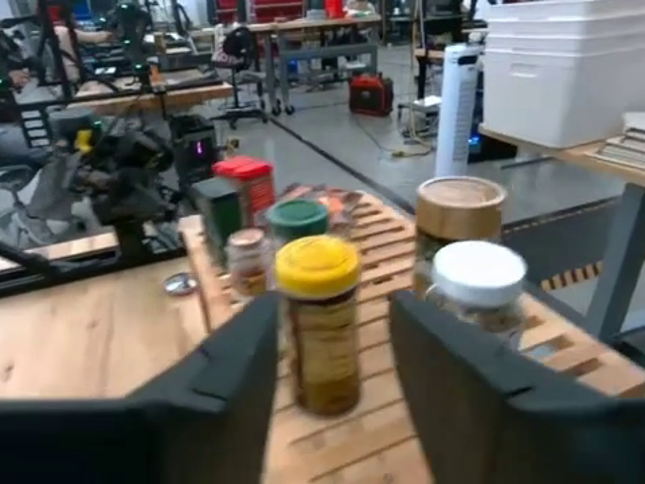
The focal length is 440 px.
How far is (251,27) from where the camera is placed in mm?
4421

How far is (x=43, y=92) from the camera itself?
2277 mm

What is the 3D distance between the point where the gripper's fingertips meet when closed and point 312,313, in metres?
0.126

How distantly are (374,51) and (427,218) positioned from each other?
4947 millimetres

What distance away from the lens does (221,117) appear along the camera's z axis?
4.619 m

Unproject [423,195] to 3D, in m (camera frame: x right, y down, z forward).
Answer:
(0.071, -0.033, 0.313)

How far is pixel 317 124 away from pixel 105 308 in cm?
409.3

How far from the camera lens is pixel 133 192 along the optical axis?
2.011ft

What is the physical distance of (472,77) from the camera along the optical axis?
2191 millimetres

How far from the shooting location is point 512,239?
225.6 cm

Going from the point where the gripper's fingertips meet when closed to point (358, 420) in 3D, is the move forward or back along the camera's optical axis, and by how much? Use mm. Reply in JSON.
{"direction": "forward", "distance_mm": 175}

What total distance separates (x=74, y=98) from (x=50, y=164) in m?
0.601

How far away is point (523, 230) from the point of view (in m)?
2.339

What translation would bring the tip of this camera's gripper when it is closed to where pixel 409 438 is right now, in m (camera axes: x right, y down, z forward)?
(0.050, 0.103, 0.163)

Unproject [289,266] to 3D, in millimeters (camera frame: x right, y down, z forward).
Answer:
(-18, 13, 238)

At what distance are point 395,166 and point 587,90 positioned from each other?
90.85 inches

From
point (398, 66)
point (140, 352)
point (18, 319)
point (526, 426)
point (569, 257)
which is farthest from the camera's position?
point (398, 66)

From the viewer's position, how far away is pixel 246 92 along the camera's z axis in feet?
17.044

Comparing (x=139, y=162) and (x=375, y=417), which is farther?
(x=139, y=162)

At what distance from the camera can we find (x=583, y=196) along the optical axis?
2666 mm

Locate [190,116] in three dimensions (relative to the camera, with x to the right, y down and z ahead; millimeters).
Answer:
(-847, -803, 2735)

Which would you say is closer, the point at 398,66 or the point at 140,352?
the point at 140,352

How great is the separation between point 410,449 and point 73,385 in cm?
47.5

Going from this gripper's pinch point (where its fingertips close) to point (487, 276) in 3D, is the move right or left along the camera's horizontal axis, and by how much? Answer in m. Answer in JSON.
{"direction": "right", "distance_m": 0.079}

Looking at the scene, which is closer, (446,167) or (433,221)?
(433,221)

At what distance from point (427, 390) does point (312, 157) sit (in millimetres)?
3592

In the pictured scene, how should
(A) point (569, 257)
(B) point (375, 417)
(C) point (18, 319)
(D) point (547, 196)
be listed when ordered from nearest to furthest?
(B) point (375, 417), (C) point (18, 319), (A) point (569, 257), (D) point (547, 196)
